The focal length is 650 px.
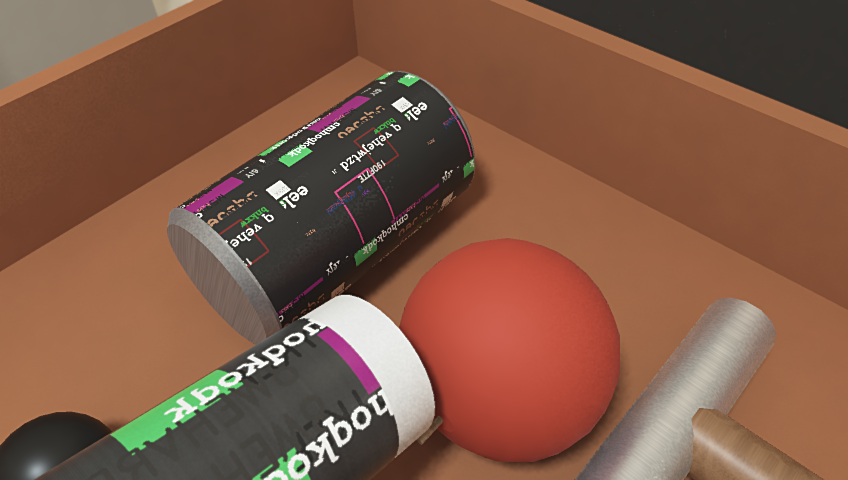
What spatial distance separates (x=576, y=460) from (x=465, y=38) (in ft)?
0.70

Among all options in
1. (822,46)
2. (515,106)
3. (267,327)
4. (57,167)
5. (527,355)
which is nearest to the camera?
(527,355)

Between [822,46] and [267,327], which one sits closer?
[267,327]

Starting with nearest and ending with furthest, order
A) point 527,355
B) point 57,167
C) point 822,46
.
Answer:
point 527,355, point 57,167, point 822,46

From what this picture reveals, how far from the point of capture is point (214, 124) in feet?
1.16

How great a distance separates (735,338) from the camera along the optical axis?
240 mm

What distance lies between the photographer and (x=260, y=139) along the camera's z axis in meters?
0.36

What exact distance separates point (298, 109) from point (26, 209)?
14.8 centimetres

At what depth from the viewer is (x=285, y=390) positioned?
0.17m

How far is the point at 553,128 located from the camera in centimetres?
33.4

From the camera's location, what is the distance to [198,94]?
335 millimetres

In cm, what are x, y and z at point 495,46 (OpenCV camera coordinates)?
(3.6, -9.7, 32.9)

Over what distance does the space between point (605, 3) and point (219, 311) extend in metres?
0.43

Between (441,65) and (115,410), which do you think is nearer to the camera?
(115,410)

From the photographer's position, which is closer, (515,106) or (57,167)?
(57,167)

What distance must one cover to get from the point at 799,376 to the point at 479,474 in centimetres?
13.4

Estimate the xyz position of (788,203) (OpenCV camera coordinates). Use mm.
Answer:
(150, -15, 269)

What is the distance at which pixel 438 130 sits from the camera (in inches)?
10.76

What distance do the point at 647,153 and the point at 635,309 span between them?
7.5 centimetres

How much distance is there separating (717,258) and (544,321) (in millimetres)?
148

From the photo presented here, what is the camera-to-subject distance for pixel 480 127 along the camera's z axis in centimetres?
36.3

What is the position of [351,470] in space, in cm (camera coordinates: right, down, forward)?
(-1.9, 6.1, 17.2)

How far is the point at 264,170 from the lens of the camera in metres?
0.25
